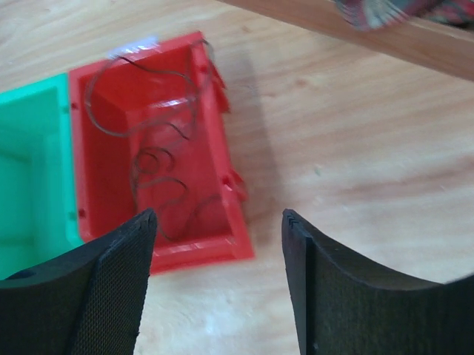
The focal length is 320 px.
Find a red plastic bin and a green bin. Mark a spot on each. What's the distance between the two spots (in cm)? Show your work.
Red plastic bin: at (136, 95), depth ~ 30.5 cm
Green bin: at (12, 228), depth ~ 30.7 cm
Difference across the image ~ 17.8 cm
Depth difference = 30.7 - 30.5 = 0.2 cm
Straight-line distance = sqrt(difference across the image**2 + depth difference**2) = sqrt(17.8**2 + 0.2**2) = 17.8 cm
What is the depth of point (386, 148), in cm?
27.6
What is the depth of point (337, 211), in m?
0.275
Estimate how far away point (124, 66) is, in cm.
25.9
